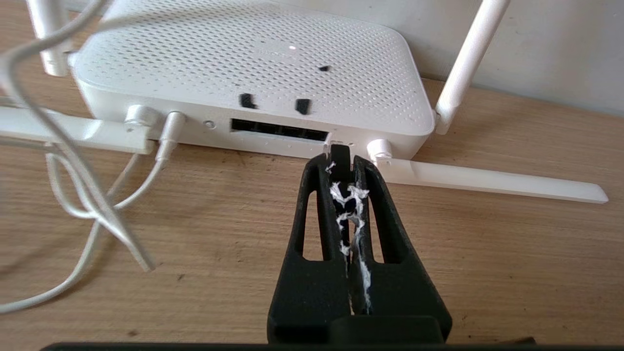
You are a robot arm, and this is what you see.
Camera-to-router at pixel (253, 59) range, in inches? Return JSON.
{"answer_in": 7.6}
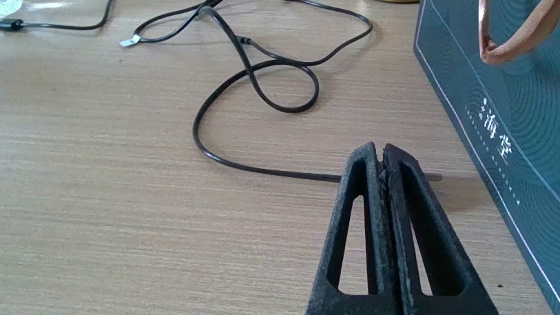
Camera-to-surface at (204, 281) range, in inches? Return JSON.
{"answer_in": 10.2}
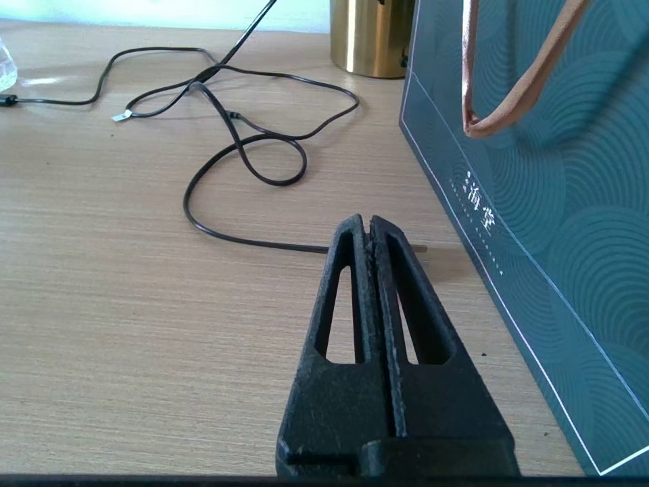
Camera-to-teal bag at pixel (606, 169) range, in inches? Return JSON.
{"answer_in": 6.7}
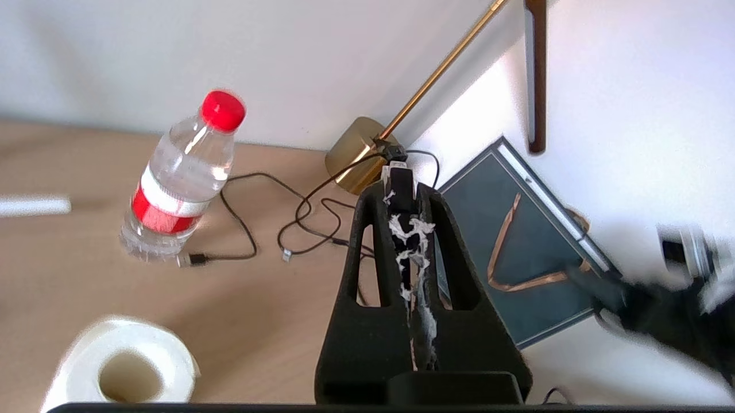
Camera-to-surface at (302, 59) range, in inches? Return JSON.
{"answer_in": 21.9}
